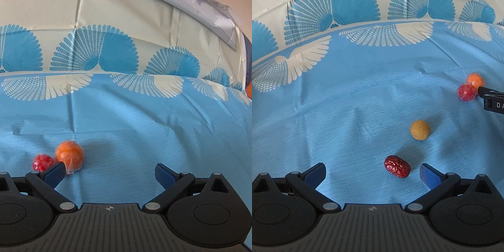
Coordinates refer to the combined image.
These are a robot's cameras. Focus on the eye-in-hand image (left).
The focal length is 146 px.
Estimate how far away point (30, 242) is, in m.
0.032
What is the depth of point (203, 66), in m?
0.476
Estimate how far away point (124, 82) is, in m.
0.376
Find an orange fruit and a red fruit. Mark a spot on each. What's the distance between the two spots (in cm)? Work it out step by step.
Orange fruit: at (69, 154), depth ≈ 16.2 cm
Red fruit: at (43, 162), depth ≈ 15.5 cm
Gap in the image plane ≈ 3.3 cm
Depth gap = 16.2 − 15.5 = 0.7 cm
Distance = √(gap in the image plane² + depth gap²) = √(3.3² + 0.7²) = 3.4 cm
